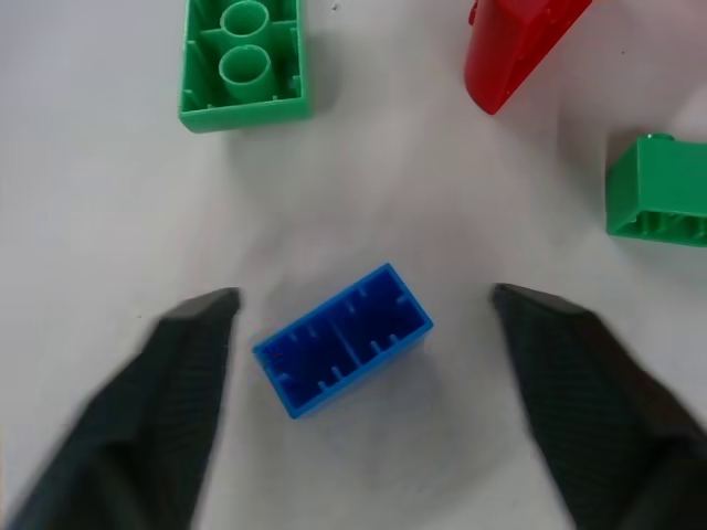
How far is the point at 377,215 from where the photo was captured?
0.121 meters

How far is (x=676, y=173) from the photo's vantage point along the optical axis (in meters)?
0.098

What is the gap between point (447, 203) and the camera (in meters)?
0.120

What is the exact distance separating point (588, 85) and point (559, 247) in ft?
0.176

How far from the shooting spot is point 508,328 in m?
0.090

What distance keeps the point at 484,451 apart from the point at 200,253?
0.088 m

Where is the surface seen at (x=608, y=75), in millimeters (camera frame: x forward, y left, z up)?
(129, -78, 56)

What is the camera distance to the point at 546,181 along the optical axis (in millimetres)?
120

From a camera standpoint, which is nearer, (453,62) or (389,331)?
(389,331)

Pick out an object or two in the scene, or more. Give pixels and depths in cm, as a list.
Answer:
- blue block [344,339]: 9.6 cm

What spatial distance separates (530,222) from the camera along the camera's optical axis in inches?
4.58

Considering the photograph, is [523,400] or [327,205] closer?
[523,400]

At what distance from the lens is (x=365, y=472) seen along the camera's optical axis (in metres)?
0.099

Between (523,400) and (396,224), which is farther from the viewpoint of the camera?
(396,224)

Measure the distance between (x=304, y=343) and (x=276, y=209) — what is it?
0.045m

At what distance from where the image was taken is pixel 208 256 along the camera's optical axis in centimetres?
12.1

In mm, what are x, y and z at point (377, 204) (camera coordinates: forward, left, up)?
(122, -8, 16)

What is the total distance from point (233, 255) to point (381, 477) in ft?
0.223
